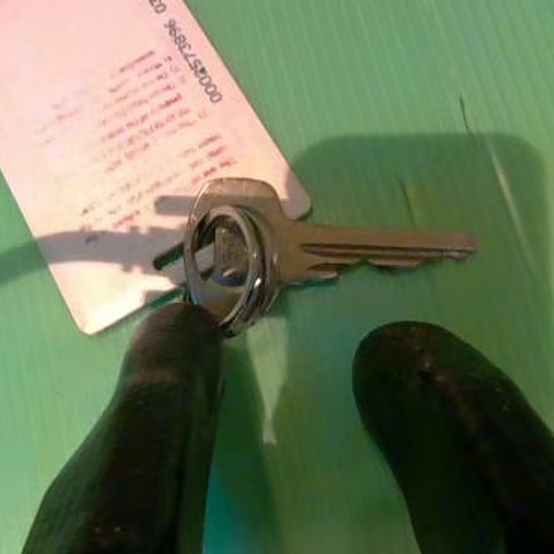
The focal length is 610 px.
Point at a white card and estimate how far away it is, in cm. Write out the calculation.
Location: (107, 107)
Opposite edges: (8, 184), (222, 63)
Size in pixels = √((222 - 8)² + (184 - 63)²) = 246 px
Real size ≈ 5.1 cm
Depth = focal length · real size / size in pixels = 610 · 5.1 / 246 = 12.6 cm
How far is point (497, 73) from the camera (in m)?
0.12
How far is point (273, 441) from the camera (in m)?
0.11
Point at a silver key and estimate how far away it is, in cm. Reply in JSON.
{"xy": [265, 250], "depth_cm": 10.8}
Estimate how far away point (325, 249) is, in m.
0.11
